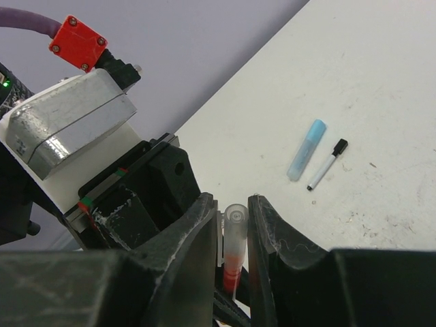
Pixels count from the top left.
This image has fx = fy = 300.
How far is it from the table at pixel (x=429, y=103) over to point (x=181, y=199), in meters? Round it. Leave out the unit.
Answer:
0.47
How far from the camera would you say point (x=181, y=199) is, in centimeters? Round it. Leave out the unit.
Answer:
18
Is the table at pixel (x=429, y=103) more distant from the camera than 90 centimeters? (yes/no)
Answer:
no
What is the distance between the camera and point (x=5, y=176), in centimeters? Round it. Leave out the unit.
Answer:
20
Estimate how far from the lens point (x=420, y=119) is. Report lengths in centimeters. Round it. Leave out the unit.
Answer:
45
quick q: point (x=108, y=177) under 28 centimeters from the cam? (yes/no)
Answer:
yes
